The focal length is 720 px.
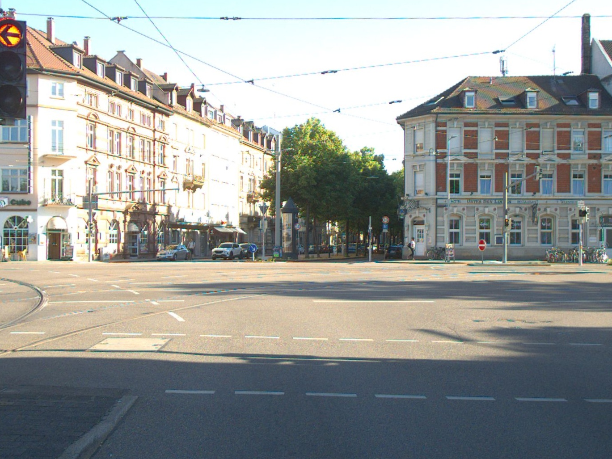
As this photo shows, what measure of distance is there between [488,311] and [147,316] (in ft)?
22.7

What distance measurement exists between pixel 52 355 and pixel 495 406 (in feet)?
16.6

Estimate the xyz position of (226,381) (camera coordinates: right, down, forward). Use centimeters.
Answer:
(-82, 149, 740)

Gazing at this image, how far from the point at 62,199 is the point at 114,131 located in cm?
1005

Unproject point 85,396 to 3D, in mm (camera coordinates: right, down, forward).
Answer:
(-2034, 1470, 6587)

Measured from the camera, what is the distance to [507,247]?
58318mm

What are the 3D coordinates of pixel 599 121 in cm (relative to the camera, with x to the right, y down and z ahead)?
(2367, -831, 5905)

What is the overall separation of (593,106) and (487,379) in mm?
56487

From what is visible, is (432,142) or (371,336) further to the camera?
(432,142)

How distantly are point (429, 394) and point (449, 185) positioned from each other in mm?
58580

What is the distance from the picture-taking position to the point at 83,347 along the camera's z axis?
365 inches

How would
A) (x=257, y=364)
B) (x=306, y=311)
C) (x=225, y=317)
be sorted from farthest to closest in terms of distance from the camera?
(x=306, y=311) → (x=225, y=317) → (x=257, y=364)

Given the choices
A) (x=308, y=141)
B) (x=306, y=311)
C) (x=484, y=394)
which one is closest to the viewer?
(x=484, y=394)

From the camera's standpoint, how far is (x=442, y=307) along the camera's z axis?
50.7 ft

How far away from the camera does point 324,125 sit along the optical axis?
71418 millimetres

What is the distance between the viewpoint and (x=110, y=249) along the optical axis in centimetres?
6299

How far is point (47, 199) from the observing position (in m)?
56.7

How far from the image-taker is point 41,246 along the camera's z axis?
185 feet

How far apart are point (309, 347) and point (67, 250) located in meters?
51.5

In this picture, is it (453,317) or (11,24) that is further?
(453,317)

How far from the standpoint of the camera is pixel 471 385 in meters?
7.63

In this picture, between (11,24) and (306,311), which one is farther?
(306,311)

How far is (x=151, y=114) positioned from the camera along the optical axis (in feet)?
238
